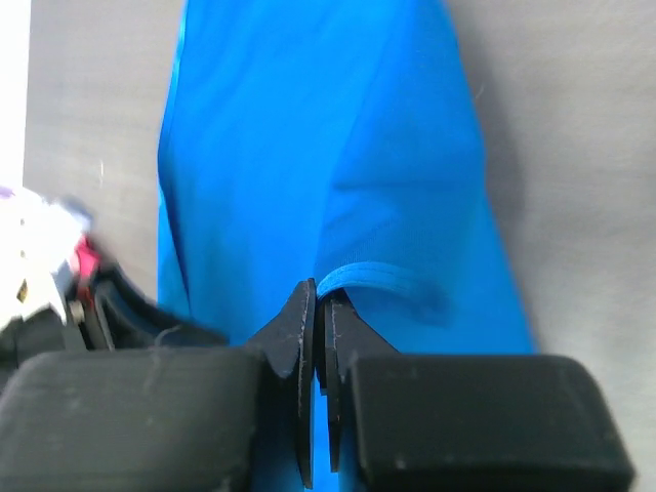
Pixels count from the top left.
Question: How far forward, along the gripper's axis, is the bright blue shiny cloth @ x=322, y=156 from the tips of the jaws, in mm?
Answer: approx. 155 millimeters

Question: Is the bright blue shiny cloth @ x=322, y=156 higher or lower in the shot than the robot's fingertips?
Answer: higher

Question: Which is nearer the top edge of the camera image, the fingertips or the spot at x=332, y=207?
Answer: the spot at x=332, y=207

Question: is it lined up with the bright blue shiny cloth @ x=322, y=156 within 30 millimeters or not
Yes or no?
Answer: no

